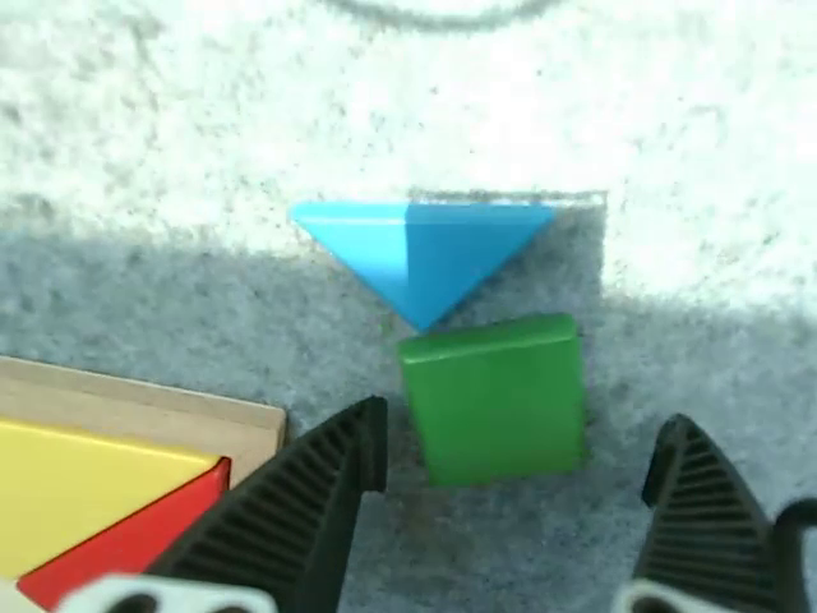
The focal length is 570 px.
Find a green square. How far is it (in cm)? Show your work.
Pixel: (494, 395)
Endpoints: (415, 416), (580, 388)
Size in pixels = √((580 - 415)² + (416 - 388)²) = 167 px
Actual size ≈ 3.4 cm
Distance from the camera = focal length · actual size / size in pixels = 570 · 3.4 / 167 = 11.6 cm
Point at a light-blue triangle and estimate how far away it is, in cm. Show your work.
Pixel: (424, 256)
Endpoints: (421, 330), (422, 204)
Size in pixels = √((422 - 421)² + (330 - 204)²) = 126 px
Actual size ≈ 2.5 cm
Distance from the camera = focal length · actual size / size in pixels = 570 · 2.5 / 126 = 11.3 cm
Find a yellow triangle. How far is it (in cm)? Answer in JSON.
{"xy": [69, 482], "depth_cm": 13.1}
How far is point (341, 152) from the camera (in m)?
0.11
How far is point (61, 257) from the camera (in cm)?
12.1
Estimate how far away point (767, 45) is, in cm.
10.1
